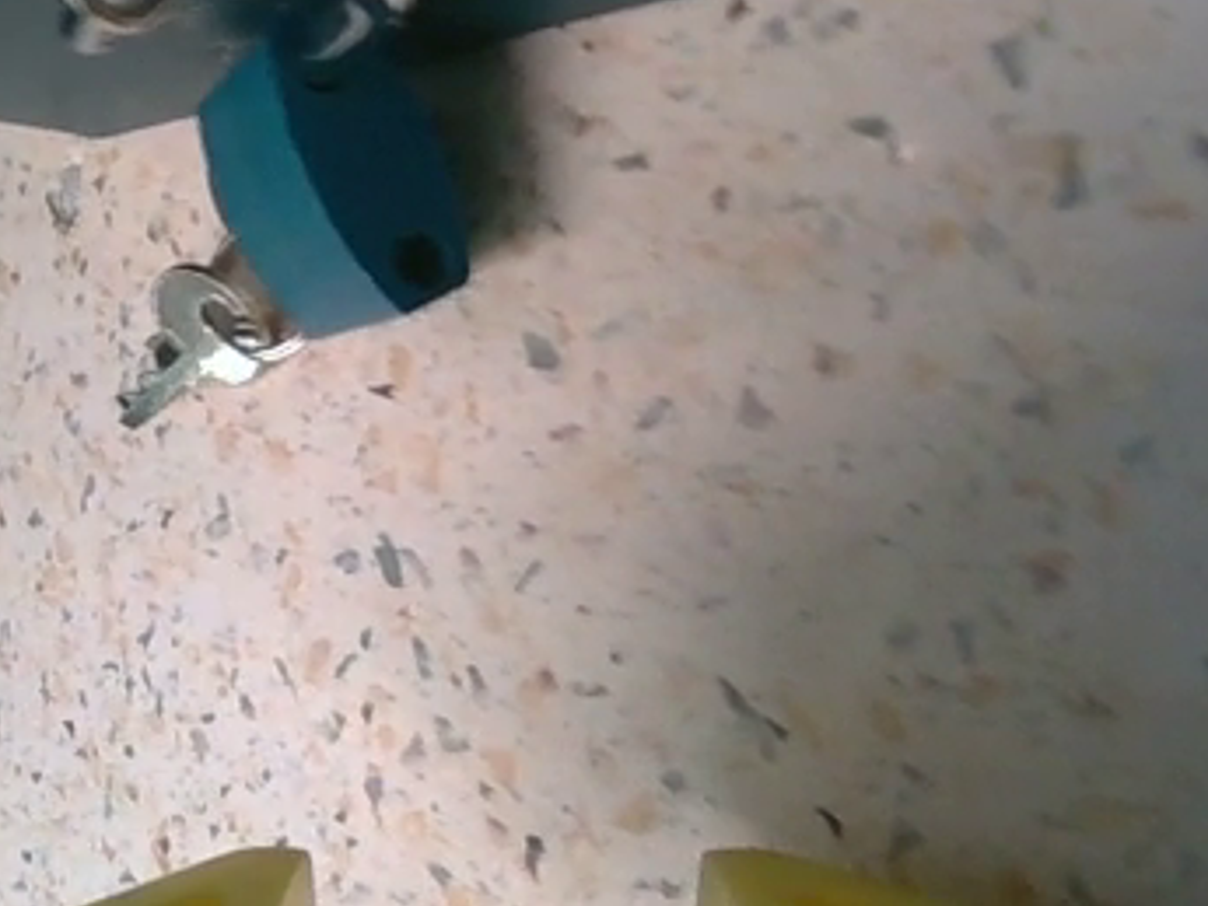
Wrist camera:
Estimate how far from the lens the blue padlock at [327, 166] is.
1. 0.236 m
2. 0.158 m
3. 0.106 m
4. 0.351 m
3. 0.106 m
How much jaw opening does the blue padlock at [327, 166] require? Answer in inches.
0.8 in
